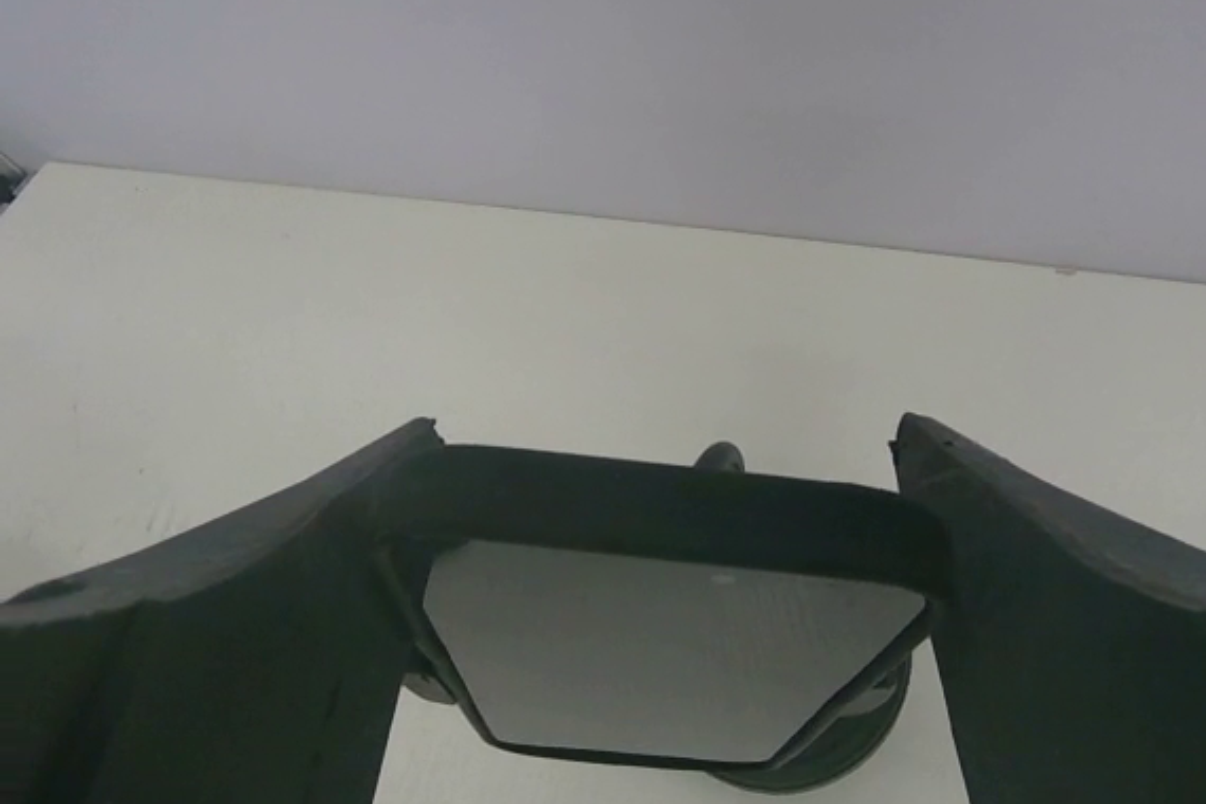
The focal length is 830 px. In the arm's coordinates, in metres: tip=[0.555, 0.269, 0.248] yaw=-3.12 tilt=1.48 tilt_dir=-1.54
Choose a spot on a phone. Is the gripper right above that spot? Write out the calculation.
Phone: at (678, 637)
Where the gripper would land: (769, 694)
Offset right in the image ≈ 0.003 m
Offset up in the image ≈ -0.038 m (measured in the arm's xy plane; from this camera angle, the point appears above the landing spot)
Image right, in the arm's axes = (cos(yaw), sin(yaw)) = (cos(-3.12), sin(-3.12)) = (-1.000, -0.022)
Image up, in the arm's axes = (-sin(yaw), cos(yaw)) = (0.022, -1.000)
Move = offset right × image right + offset up × image up = 0.003 × (-1.000, -0.022) + (-0.038) × (0.022, -1.000) = (-0.004, 0.038) m
Goal = tip + move = (0.555, 0.269) + (-0.004, 0.038) = (0.551, 0.307) m
Length of the move = √((-0.004)² + 0.038²) = 0.038 m
Lined up (within 0.02 m)? 0.038 ≥ 0.02, so no
